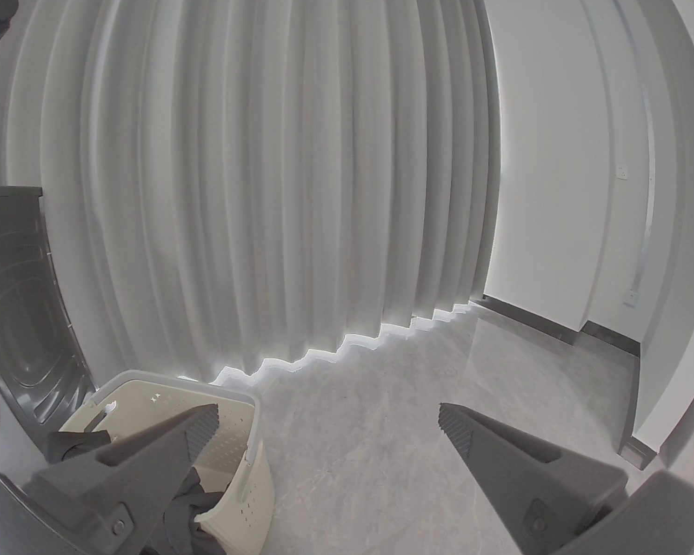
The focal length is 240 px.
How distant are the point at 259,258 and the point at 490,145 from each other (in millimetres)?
1555

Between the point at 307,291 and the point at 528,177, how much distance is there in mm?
1493

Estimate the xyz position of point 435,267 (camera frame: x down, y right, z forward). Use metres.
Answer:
(-0.054, 0.487, 1.296)

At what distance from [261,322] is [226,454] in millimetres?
523

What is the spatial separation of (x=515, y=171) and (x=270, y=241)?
154.9 centimetres

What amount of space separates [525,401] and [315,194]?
3.818 ft

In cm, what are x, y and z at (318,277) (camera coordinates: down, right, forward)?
(0.1, -11.6, 99.3)

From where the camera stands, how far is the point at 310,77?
0.730 meters

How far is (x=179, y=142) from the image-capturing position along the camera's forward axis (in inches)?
22.93

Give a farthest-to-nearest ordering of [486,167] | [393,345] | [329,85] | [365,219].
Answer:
[486,167], [393,345], [365,219], [329,85]

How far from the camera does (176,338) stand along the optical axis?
78.0cm

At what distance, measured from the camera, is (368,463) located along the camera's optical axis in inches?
23.10

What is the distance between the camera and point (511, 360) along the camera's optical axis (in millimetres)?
1045

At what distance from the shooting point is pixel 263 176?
78.4 centimetres

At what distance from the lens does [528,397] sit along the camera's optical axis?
0.797 meters

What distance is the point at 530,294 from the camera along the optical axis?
1363 mm

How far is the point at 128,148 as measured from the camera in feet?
1.757

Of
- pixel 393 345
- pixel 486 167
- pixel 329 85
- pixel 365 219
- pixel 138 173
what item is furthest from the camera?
pixel 486 167

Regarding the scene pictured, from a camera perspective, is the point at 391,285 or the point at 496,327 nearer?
the point at 391,285

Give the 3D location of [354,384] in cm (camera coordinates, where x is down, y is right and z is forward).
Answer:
(42.9, 3.3, 92.4)

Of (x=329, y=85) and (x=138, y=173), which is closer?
(x=138, y=173)

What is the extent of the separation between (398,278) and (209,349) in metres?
0.918

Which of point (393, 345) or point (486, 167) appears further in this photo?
point (486, 167)
